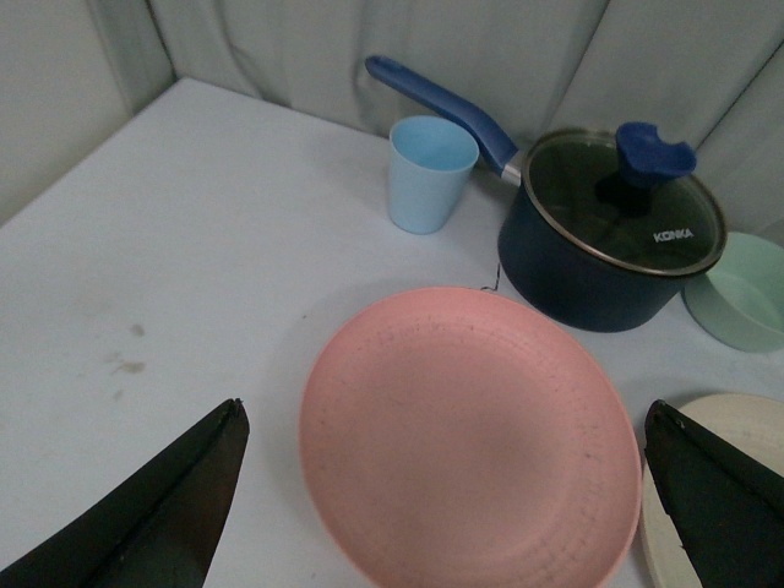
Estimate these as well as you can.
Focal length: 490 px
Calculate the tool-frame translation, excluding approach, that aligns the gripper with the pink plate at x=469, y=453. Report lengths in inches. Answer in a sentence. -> In the tool frame, pointing the fingers straight at the pink plate at x=469, y=453 calls for a shift of 1.7 inches right and 7.3 inches down.
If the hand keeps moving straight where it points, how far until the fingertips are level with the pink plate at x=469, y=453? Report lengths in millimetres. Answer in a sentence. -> Depth-wise, along the approach, the pink plate at x=469, y=453 lies in front of the fingers by 157 millimetres.
